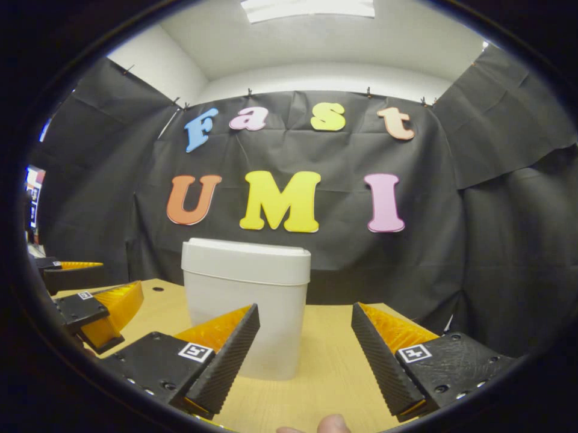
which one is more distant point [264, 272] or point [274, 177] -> Point [274, 177].
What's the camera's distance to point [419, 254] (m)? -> 0.674m.
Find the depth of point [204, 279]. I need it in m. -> 0.224m.
